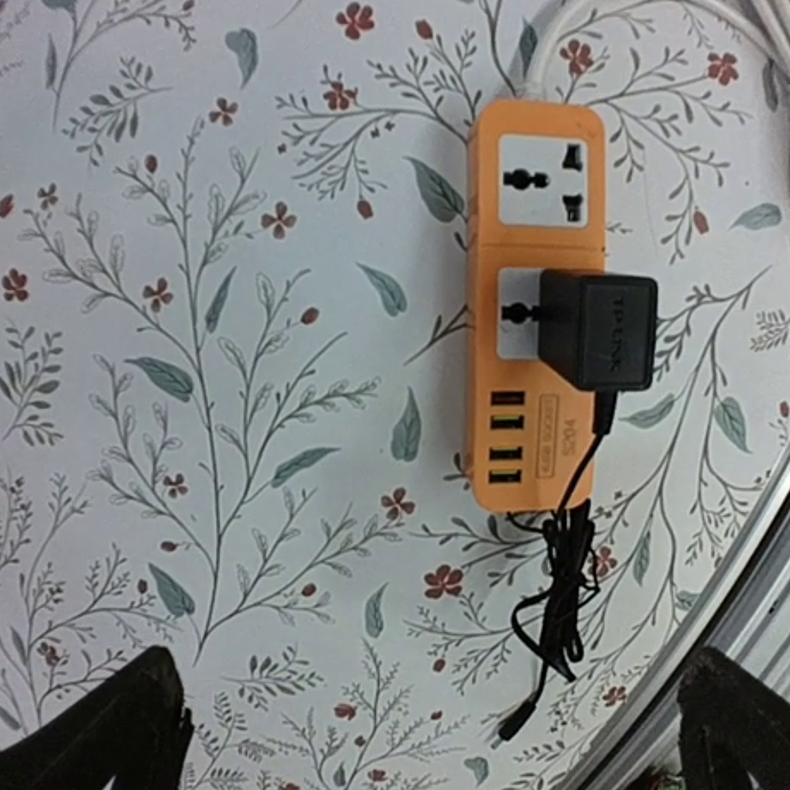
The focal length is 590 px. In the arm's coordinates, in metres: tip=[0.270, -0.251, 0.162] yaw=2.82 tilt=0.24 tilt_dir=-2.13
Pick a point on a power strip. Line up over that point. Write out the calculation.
Power strip: pixel (534, 151)
Going straight down, the gripper lands at: (410, 434)
Error right in the picture ≈ 0.044 m
Error up in the picture ≈ 0.115 m
Picture right, in the arm's axes = (cos(yaw), sin(yaw)) = (cos(2.82), sin(2.82)) = (-0.949, 0.316)
Picture up, in the arm's axes = (-sin(yaw), cos(yaw)) = (-0.316, -0.949)
Move = error right * picture right + error up * picture up = 0.044 * (-0.949, 0.316) + 0.115 * (-0.316, -0.949) = (-0.078, -0.095) m
Goal = tip + move = (0.270, -0.251) + (-0.078, -0.095) = (0.192, -0.346) m
Length of the move = sqrt((-0.078)^2 + (-0.095)^2) = 0.123 m
Already lined up (within 0.02 m)? 0.123 >= 0.02, so no
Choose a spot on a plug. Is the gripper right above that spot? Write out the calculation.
Plug: pixel (596, 318)
Going straight down, the gripper lands at: (410, 434)
Error right in the picture ≈ 0.052 m
Error up in the picture ≈ 0.057 m
Picture right, in the arm's axes = (cos(yaw), sin(yaw)) = (cos(2.82), sin(2.82)) = (-0.949, 0.316)
Picture up, in the arm's axes = (-sin(yaw), cos(yaw)) = (-0.316, -0.949)
Move = error right * picture right + error up * picture up = 0.052 * (-0.949, 0.316) + 0.057 * (-0.316, -0.949) = (-0.067, -0.038) m
Goal = tip + move = (0.270, -0.251) + (-0.067, -0.038) = (0.203, -0.289) m
Length of the move = sqrt((-0.067)^2 + (-0.038)^2) = 0.077 m
Lined up (within 0.02 m)? 0.077 >= 0.02, so no
